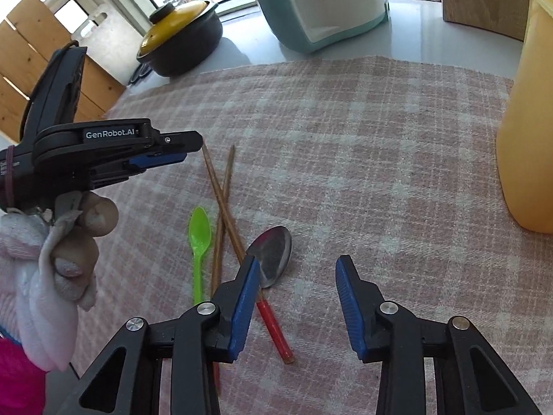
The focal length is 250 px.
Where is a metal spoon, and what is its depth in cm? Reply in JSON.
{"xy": [272, 254], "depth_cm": 16.4}
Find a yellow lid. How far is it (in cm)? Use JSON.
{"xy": [172, 24], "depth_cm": 27.6}
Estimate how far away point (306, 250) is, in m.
0.169
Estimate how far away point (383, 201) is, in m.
0.164
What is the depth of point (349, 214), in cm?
16.9
